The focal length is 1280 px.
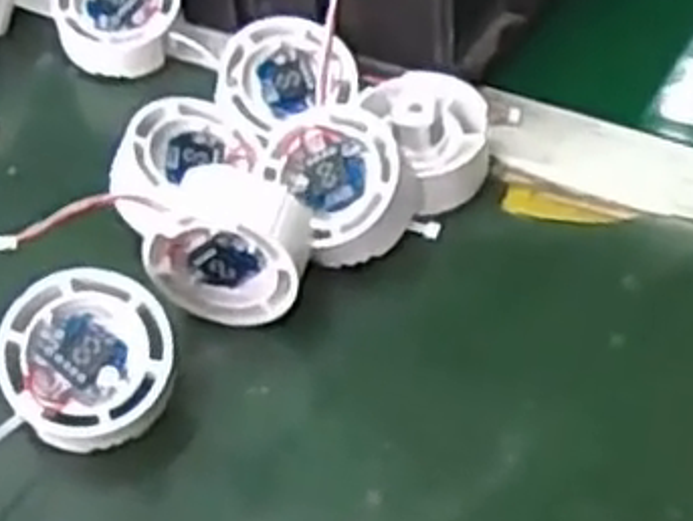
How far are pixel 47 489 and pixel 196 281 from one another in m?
0.09

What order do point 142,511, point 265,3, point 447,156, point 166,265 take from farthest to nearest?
point 265,3 > point 447,156 > point 166,265 > point 142,511

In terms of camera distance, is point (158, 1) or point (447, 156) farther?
point (158, 1)

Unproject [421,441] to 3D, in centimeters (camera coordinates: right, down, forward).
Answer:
(2.4, 5.8, 40.9)

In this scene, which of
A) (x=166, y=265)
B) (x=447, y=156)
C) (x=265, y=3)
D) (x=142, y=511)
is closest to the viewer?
(x=142, y=511)

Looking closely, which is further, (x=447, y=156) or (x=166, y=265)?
(x=447, y=156)

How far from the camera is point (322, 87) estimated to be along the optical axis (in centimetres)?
50.0

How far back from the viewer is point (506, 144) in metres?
0.51

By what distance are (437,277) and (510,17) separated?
14.6 centimetres

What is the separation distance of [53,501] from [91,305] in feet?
0.21

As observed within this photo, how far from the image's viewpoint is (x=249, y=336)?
1.506 feet

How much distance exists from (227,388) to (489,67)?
0.19m

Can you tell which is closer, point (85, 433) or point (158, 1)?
point (85, 433)

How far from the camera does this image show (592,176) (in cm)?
49.6

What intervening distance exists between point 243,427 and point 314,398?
25mm

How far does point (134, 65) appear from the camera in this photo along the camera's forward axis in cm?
54.6

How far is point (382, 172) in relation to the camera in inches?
17.84

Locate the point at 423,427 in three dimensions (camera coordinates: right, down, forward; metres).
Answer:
(0.025, 0.054, 0.413)

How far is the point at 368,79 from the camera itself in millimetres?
518

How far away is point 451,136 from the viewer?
1.618 ft

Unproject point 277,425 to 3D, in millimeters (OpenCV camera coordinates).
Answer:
(-23, 54, 422)

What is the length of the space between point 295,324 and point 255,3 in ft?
0.55

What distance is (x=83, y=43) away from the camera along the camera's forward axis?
547 millimetres
